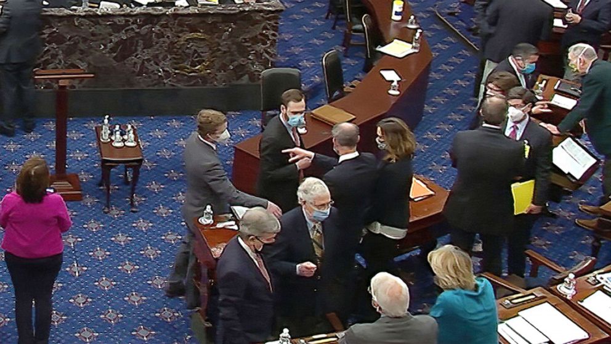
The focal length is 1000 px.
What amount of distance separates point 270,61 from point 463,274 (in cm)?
545

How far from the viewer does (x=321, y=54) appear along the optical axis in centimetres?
1162

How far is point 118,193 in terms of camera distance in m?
8.66

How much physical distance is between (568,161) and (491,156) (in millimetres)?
1882

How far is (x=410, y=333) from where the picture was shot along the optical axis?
4.87m

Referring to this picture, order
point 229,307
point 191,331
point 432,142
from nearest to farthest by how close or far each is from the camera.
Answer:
point 229,307, point 191,331, point 432,142

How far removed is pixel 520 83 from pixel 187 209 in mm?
2898

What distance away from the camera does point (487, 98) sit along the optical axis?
699 cm

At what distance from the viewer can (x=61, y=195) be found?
8.44 metres

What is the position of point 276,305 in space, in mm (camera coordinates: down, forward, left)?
(821, 6176, 180)

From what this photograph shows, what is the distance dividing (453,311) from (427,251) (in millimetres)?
2590

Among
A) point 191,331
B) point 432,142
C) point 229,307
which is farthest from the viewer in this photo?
point 432,142

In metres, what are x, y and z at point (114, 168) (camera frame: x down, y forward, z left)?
(-0.03, 9.03, 1.72)

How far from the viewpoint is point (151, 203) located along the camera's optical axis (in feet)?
28.2

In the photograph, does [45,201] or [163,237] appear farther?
[163,237]

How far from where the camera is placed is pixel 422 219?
7.15 metres

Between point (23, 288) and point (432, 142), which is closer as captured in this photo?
point (23, 288)

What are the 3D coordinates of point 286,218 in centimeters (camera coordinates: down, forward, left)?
(27, 592, 11)

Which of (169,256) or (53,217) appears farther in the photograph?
(169,256)

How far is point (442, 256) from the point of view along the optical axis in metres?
5.27

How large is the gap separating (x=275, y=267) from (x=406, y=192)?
3.70 feet

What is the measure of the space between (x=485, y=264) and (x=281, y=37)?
5625 mm

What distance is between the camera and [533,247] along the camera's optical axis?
27.2ft
